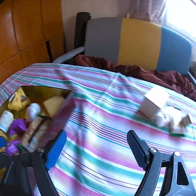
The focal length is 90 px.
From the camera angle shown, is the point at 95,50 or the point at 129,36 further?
the point at 95,50

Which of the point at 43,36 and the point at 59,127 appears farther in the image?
the point at 43,36

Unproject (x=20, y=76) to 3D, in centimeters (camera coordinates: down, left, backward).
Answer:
(-16.9, 55.8, -47.8)

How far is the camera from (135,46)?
2.254 feet

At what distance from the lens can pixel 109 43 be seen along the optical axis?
77.1 centimetres

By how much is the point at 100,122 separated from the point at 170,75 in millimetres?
505

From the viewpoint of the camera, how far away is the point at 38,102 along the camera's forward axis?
10.56 inches

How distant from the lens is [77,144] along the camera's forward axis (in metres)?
0.167

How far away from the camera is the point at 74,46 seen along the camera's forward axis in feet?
3.278

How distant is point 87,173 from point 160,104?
0.219m

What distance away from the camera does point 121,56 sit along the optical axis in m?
0.792

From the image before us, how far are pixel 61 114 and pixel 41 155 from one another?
0.399 ft

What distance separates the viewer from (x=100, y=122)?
0.686 feet

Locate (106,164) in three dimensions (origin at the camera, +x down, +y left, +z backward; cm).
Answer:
(12.1, -1.7, -13.8)

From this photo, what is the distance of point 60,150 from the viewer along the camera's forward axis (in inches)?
3.36

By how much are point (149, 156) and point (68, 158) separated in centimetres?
14.8

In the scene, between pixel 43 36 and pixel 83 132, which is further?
pixel 43 36

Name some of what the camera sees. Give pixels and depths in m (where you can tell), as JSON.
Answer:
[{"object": "striped cloth", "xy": [104, 150], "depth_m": 0.159}, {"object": "yellow pouch", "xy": [17, 101], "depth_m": 0.219}, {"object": "white box", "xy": [153, 102], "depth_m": 0.192}, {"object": "small tan block", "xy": [186, 120]}]
